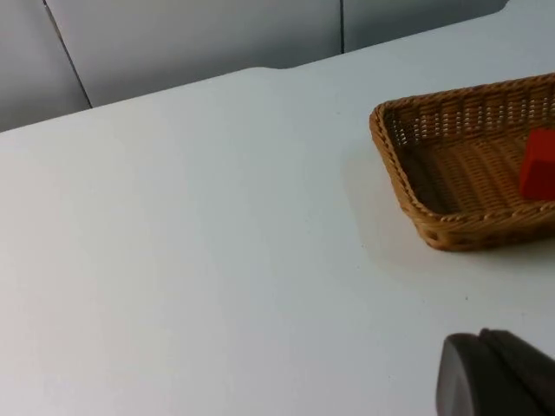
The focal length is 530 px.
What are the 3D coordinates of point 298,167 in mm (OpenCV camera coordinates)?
(21, -58, 619)

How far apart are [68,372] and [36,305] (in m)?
0.091

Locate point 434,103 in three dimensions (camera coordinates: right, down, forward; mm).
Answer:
(167, -125, 585)

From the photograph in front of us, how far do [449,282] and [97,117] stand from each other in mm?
524

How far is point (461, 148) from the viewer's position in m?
0.600

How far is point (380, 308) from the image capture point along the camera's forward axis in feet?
1.546

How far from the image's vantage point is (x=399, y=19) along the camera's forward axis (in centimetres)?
83.9

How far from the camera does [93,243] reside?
56.9cm

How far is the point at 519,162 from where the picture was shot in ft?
1.879

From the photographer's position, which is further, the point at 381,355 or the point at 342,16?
the point at 342,16

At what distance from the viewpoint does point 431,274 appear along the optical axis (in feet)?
1.608

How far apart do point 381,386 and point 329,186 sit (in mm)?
239

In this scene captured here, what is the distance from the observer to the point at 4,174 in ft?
2.212

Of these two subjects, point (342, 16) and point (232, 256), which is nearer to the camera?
point (232, 256)

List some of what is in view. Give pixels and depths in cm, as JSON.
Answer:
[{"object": "cube", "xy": [539, 165], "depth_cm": 51.0}]

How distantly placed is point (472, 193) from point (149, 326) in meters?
0.345

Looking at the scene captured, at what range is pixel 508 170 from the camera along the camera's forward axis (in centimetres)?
56.7
